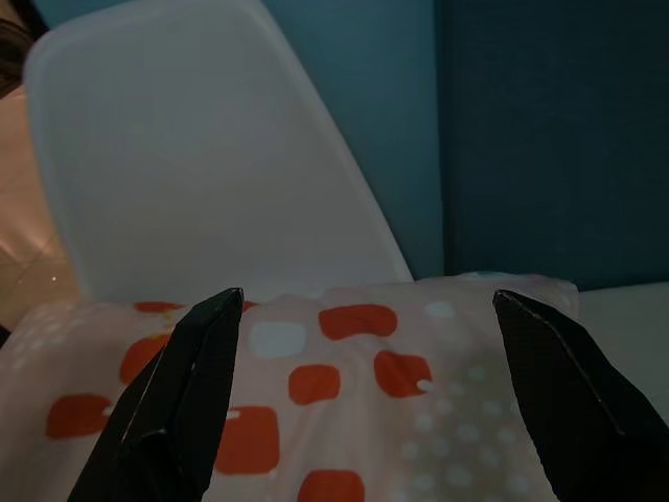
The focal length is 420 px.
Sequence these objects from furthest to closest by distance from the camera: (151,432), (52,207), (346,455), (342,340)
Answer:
1. (52,207)
2. (342,340)
3. (346,455)
4. (151,432)

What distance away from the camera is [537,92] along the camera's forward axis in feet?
1.344

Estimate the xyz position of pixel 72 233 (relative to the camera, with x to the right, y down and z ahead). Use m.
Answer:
(-0.297, -0.011, 0.489)

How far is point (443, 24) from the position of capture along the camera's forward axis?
1.305ft

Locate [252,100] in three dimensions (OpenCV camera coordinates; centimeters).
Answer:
(-8.4, -15.1, 45.2)

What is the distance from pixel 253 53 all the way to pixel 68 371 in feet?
1.178

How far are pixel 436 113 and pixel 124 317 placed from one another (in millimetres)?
426

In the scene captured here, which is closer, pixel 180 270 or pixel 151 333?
pixel 151 333

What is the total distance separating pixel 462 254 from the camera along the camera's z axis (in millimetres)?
567

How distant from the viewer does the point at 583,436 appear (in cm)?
7.5

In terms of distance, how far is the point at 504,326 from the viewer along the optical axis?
0.358 ft

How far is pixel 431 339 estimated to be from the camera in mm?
375

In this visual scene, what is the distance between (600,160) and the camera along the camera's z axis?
0.455 m

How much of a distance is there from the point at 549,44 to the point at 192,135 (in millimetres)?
362

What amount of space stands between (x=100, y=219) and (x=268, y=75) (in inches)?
9.86

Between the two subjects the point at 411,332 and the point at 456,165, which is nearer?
the point at 411,332

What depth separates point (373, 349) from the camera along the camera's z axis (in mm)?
375

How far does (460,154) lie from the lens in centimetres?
46.6

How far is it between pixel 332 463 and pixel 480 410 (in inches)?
4.77

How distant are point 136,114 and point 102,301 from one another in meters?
0.216

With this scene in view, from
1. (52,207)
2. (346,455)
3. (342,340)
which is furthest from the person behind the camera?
(52,207)

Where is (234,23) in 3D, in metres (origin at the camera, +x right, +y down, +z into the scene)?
(-0.097, -0.221, 0.428)

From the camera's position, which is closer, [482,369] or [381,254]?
[482,369]
